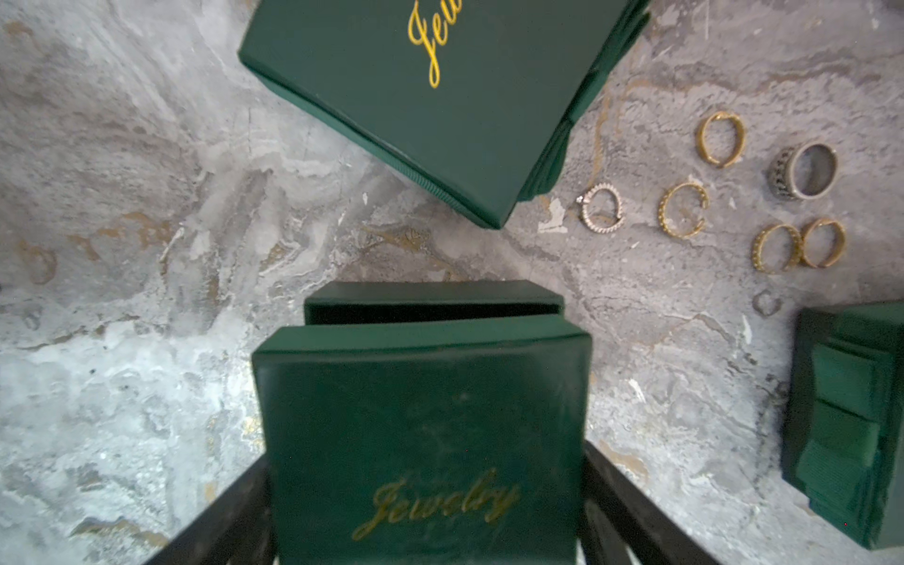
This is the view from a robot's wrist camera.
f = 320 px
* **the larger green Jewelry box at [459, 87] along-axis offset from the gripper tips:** 3.8 centimeters.
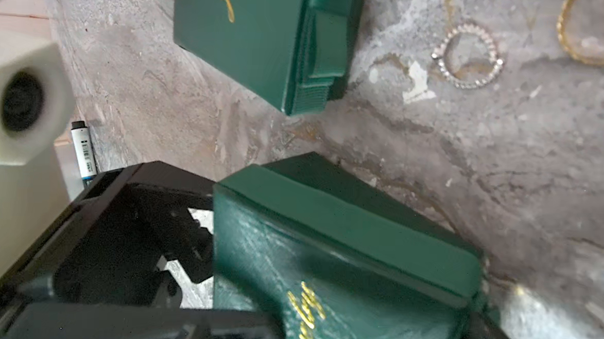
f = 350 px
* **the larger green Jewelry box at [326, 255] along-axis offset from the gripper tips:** 1.5 centimeters.
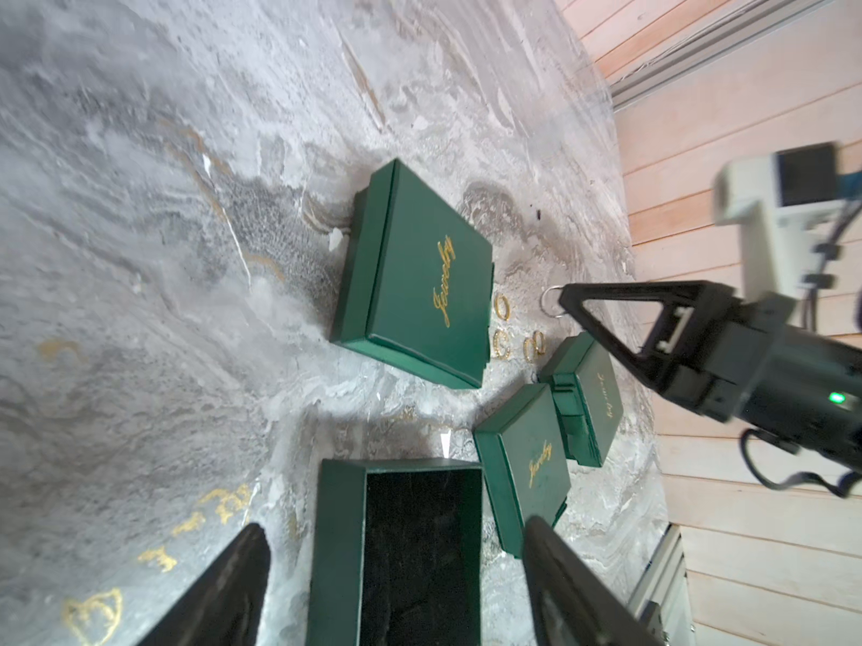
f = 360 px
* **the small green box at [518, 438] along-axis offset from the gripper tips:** 12.2 centimeters.
